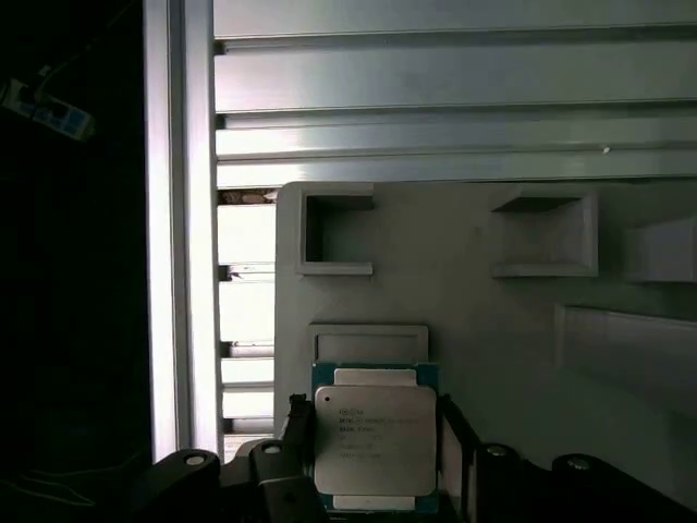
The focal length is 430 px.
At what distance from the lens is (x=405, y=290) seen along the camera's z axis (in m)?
0.217

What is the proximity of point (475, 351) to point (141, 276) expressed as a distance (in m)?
1.011

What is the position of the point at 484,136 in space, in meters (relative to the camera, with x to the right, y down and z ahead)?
(0.072, -0.069, 0.224)

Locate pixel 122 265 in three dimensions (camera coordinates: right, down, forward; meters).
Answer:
(-0.549, -0.011, 1.052)

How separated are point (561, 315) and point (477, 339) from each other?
0.043 meters

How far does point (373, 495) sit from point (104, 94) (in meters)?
1.209

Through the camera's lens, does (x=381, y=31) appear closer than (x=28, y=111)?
Yes

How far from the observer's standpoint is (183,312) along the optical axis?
226 millimetres

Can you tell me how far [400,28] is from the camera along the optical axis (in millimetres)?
225

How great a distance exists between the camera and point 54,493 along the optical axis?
1.057 metres

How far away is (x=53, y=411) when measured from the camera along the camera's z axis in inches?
41.41

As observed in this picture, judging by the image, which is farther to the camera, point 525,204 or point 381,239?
point 381,239

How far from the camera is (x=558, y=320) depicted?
0.214m

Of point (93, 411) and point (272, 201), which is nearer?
point (272, 201)

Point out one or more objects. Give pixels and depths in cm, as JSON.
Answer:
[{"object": "grey fixture plate", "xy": [468, 283], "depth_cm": 21.6}, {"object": "cpu", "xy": [376, 441], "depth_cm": 14.8}]

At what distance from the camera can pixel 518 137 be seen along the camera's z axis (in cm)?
22.3

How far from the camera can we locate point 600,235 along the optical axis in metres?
0.216

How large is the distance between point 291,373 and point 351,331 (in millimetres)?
39
